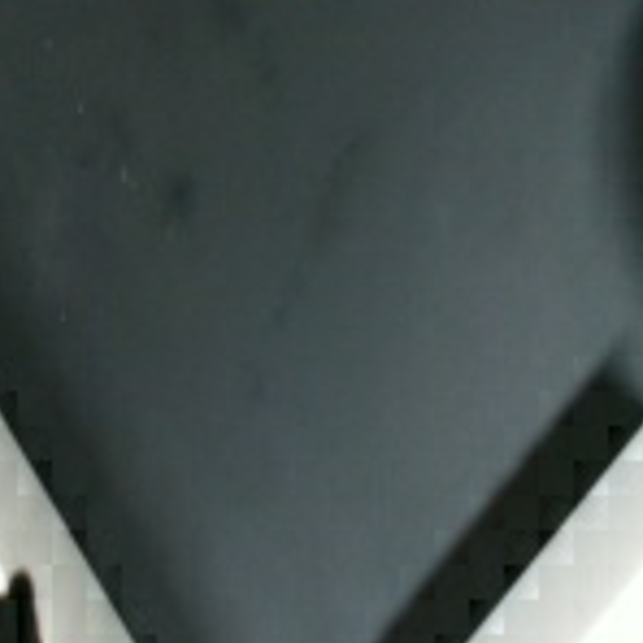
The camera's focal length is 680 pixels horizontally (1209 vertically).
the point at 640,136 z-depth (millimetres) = 199
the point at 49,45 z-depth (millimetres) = 183
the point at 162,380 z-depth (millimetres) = 203
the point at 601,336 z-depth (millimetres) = 209
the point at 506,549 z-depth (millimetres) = 220
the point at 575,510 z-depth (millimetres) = 217
